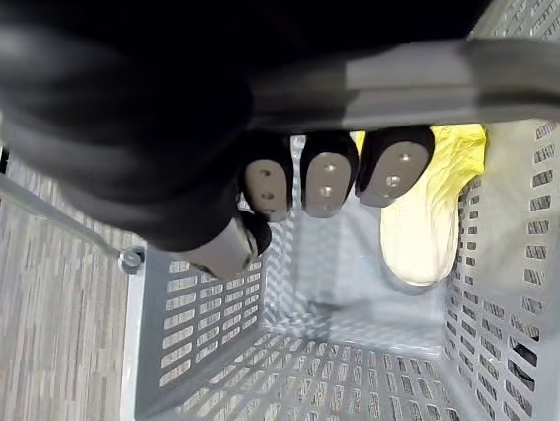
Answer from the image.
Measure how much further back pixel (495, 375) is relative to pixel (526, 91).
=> about 5 inches
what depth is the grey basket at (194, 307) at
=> about 10 inches
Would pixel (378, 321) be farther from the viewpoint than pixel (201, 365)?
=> yep
